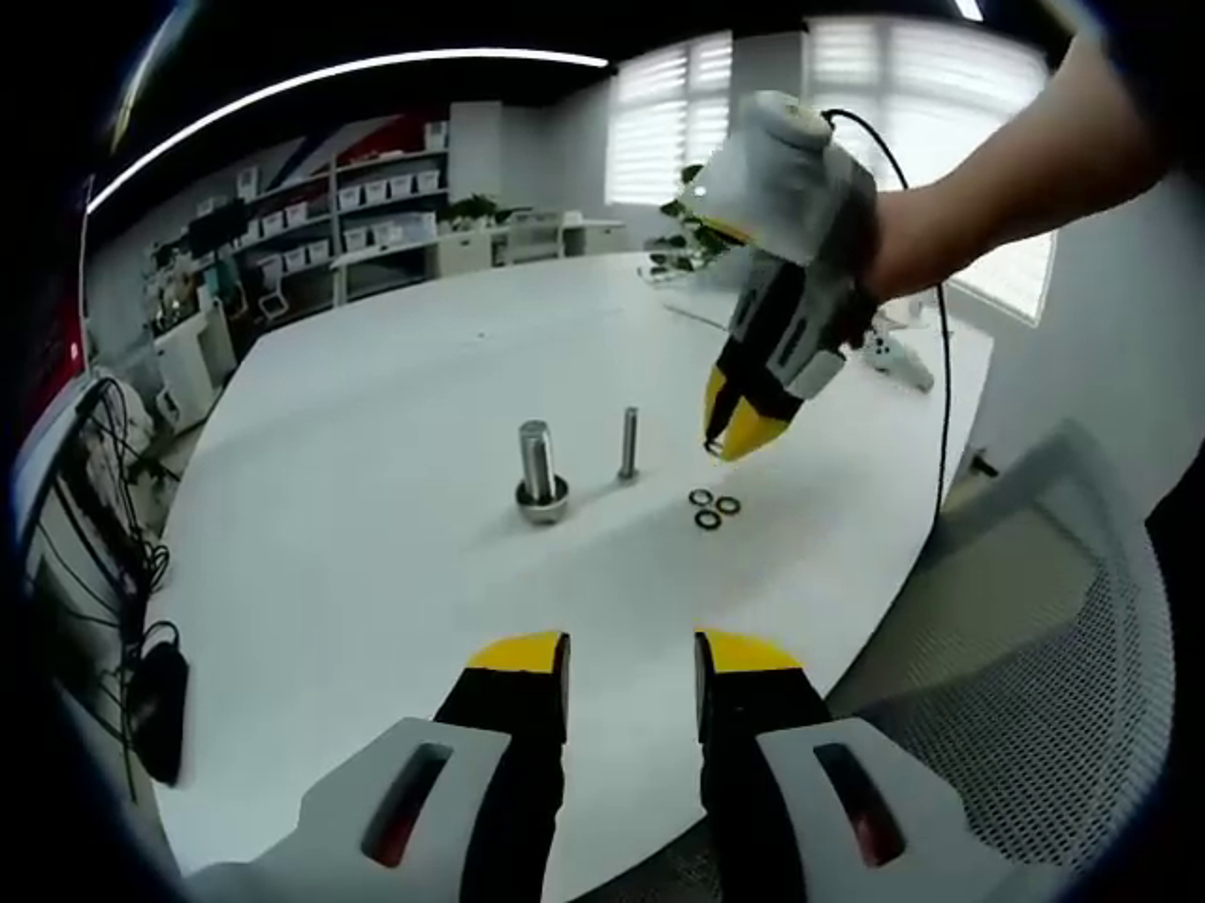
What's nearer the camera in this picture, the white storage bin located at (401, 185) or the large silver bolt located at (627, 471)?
It looks like the large silver bolt is nearer.
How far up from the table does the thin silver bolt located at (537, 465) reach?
It's 6.7 cm tall.
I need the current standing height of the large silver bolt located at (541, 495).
Its top is 6.7 cm up.
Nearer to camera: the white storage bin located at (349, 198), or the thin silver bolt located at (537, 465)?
I'd say the thin silver bolt.
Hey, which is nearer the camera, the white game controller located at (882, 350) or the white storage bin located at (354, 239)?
Should be the white game controller.
